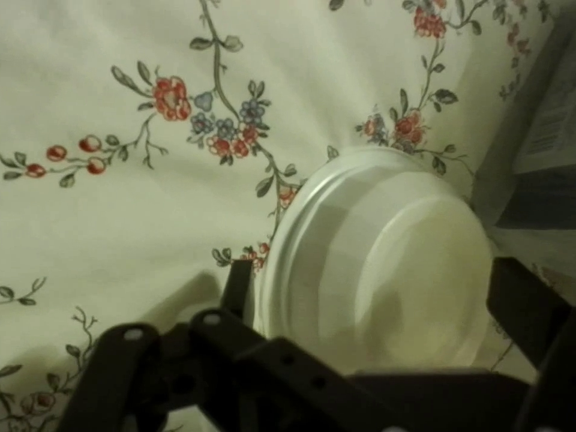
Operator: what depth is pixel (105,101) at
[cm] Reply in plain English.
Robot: The estimated depth of pixel (105,101) from the camera is 14.7 cm.
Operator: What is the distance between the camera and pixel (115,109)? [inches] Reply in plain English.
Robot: Pixel (115,109) is at a depth of 5.9 in.
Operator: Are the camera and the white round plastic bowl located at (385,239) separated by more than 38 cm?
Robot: no
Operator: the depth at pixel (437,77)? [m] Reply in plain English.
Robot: The camera sees pixel (437,77) at a depth of 0.223 m.
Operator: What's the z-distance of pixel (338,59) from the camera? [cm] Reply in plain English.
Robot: The distance from the camera to pixel (338,59) is 19.2 cm.
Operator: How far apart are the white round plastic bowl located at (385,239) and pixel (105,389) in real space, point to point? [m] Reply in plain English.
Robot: The vector from the white round plastic bowl located at (385,239) to pixel (105,389) has a length of 0.107 m.
